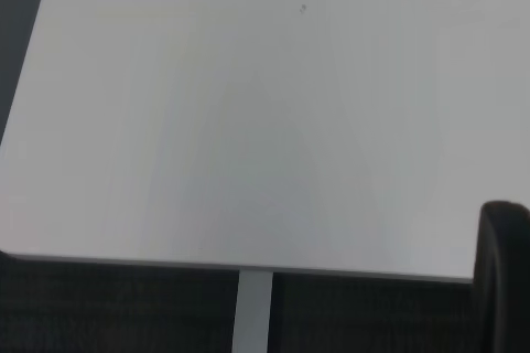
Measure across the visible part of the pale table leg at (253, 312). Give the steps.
True size ≈ 5.7 cm
Endpoints: (236, 311), (269, 313)
Size in pixels = sqrt((269 - 236)^2 + (313 - 311)^2) = 33 px
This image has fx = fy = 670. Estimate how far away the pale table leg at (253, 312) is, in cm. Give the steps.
Depth = focal length * true size / size in pixels = 670 * 5.7 / 33 = 115.7 cm
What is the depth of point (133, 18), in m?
0.551
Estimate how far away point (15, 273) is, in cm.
120.1
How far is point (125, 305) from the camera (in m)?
1.175
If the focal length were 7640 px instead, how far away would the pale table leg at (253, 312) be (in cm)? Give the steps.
Depth = focal length * true size / size in pixels = 7640 * 5.7 / 33 = 1319.6 cm
